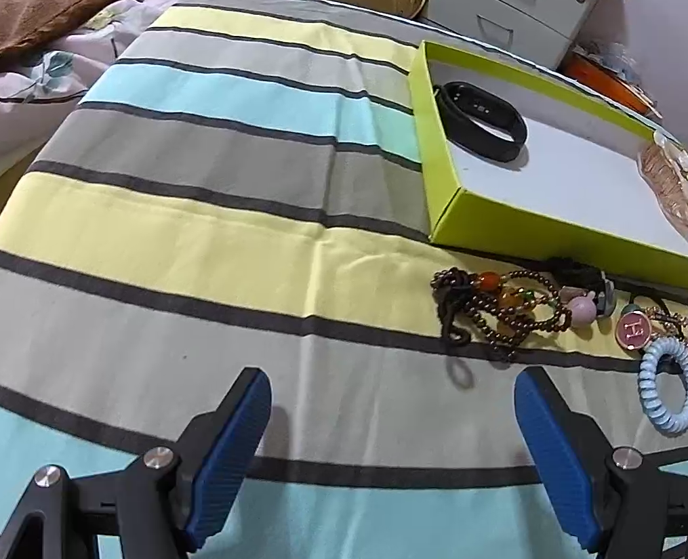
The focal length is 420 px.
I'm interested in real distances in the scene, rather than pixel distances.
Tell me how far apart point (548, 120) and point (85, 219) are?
312 millimetres

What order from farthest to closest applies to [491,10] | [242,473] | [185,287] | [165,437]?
[491,10] → [185,287] → [165,437] → [242,473]

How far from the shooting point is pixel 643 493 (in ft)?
0.187

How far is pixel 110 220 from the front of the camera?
0.509 ft

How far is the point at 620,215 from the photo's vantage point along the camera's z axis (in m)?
0.239

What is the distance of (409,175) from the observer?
206mm

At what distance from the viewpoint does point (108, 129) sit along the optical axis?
181 mm

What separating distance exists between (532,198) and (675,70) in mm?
1399

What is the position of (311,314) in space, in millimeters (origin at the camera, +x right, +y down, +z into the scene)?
(-12, 13, 154)

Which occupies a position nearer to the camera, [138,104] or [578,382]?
[578,382]

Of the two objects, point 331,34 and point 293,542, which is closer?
point 293,542

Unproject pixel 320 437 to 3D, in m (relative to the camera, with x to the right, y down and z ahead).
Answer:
(-0.008, 0.052, 0.130)

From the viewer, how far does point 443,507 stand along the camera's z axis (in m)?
0.124

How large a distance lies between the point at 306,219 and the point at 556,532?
16.4 cm

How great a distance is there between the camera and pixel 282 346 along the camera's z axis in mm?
145

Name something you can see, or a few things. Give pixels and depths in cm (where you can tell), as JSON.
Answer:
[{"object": "light blue coil hair tie", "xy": [672, 387]}, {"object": "lime-green box lid", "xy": [567, 238], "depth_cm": 17.4}, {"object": "brown bead bracelet", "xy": [506, 306]}, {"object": "black wristband", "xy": [482, 123]}]

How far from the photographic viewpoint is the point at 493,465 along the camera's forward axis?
0.444 feet

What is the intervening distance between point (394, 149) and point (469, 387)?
13.1cm
